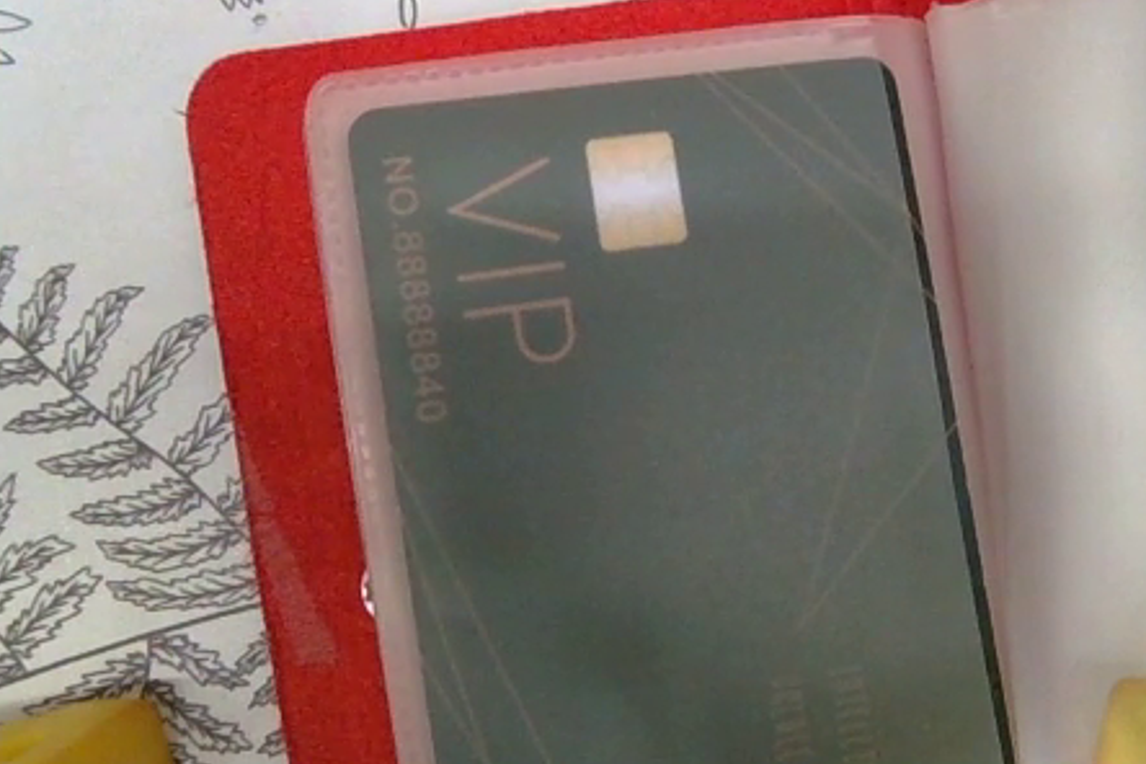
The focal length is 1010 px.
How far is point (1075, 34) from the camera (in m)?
0.108
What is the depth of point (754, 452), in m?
0.095
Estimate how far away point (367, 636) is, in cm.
9.4
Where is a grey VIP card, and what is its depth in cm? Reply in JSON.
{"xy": [695, 574], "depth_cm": 9.4}
